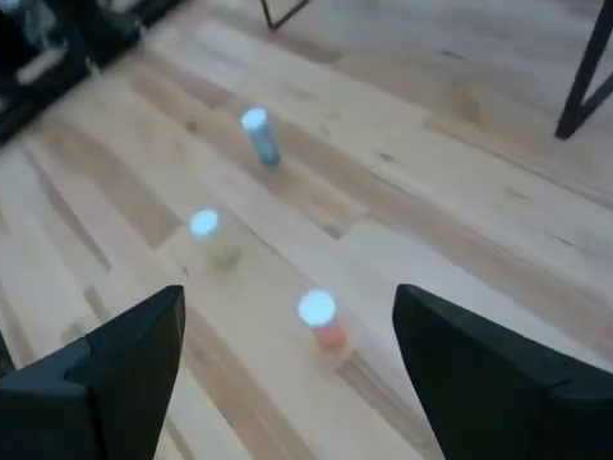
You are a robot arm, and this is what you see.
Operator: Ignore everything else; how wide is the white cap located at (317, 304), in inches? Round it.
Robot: 1
